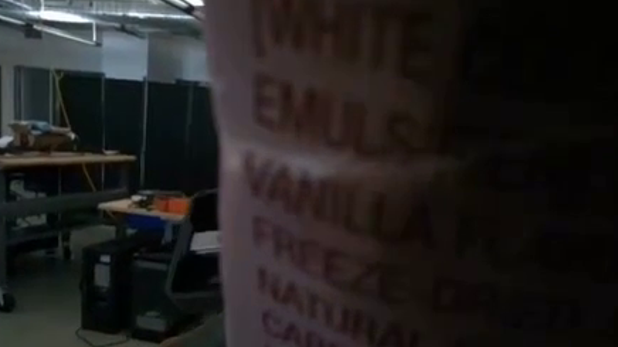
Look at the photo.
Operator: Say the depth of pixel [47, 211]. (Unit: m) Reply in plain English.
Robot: In this image, the depth of pixel [47, 211] is roughly 3.61 m.
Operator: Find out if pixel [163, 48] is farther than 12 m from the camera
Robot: nope
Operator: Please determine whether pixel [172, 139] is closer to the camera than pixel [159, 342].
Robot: nope
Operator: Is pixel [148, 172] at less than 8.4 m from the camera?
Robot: yep
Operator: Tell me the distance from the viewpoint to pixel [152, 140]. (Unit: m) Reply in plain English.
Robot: The distance from the camera to pixel [152, 140] is 4.61 m.
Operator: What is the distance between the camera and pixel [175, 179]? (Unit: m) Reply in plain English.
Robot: Pixel [175, 179] has a depth from the camera of 4.51 m.
